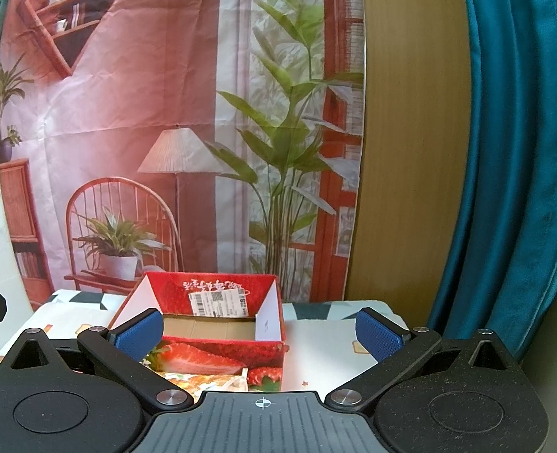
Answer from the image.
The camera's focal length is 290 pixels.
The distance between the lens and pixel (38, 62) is 62.2 cm.
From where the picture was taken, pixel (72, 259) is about 85.9 cm away.
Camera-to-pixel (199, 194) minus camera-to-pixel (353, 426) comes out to 76.4 cm.
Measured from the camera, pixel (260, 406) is 5.4 cm away.
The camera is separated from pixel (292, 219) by 84.2 cm.
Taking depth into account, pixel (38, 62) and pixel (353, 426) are 114.6 cm apart.
